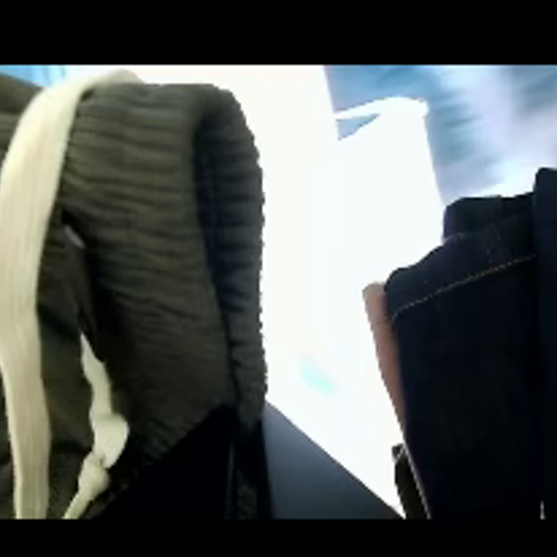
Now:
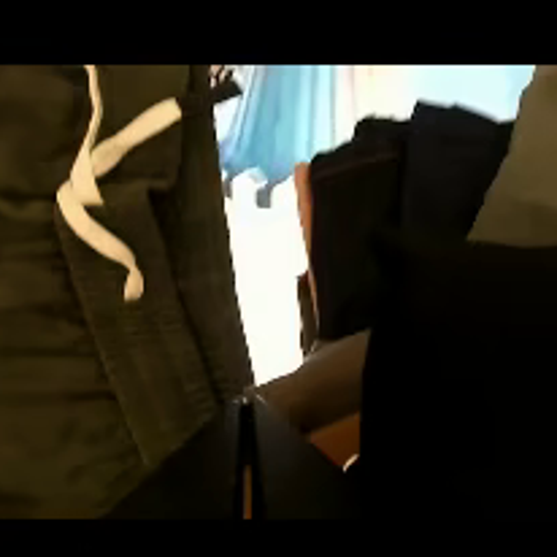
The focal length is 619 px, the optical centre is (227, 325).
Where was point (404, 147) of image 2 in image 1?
[529, 246]
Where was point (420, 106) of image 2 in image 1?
[544, 172]
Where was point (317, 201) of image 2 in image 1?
[403, 346]
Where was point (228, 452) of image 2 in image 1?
on the gripper
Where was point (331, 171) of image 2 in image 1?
[417, 298]
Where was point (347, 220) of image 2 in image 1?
[455, 373]
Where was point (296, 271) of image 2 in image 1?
[389, 426]
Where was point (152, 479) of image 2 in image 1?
on the gripper
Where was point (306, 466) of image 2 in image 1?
on the gripper
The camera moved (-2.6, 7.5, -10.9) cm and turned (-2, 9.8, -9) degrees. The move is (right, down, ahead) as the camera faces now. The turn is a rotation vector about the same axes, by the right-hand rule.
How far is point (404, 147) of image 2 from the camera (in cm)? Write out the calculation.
Same point in image 1: (529, 246)
Lens distortion: small
Corrected for the turn = (529, 246) rotated by (2, -9.8, 9) degrees = (418, 267)
Disparity in y = 267 - 147 = 120 px
Pixels from centre = 267 - 325 = -58 px
Depth = (focal length * move down - pixels from centre * move ahead) / disparity = (619 * 7.5 - (-58) * (-10.9)) / 120 = (4642.5 - 632.2) / 120 = 4010.3 / 120 = 33.4 cm
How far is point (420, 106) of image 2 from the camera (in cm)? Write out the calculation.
Same point in image 1: (544, 172)
Lens distortion: small
Corrected for the turn = (544, 172) rotated by (2, -9.8, 9) degrees = (442, 201)
Disparity in y = 201 - 106 = 95 px
Pixels from centre = 201 - 325 = -124 px
Depth = (focal length * move down - pixels from centre * move ahead) / disparity = (619 * 7.5 - (-124) * (-10.9)) / 95 = (4642.5 - 1351.6) / 95 = 3290.9 / 95 = 34.6 cm
